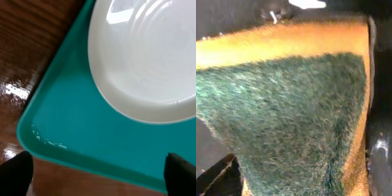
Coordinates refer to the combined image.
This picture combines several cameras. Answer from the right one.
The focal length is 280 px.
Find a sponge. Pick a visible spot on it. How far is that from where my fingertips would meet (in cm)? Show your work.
Where the fingertips would meet: at (316, 170), depth ≈ 9.5 cm
Sponge: at (294, 128), depth ≈ 7.6 cm
Ahead = object depth - fingertip depth = 7.6 - 9.5 = -1.9 cm
Right of the fingertips ≈ -0.6 cm
Down from the fingertips ≈ -1.8 cm
Distance = sqrt(ahead^2 + right^2 + down^2) = sqrt((-1.9)^2 + (-0.6)^2 + (-1.8)^2) = 2.7 cm
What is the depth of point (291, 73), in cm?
7.1
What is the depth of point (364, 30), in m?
0.07
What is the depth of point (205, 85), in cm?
7.5
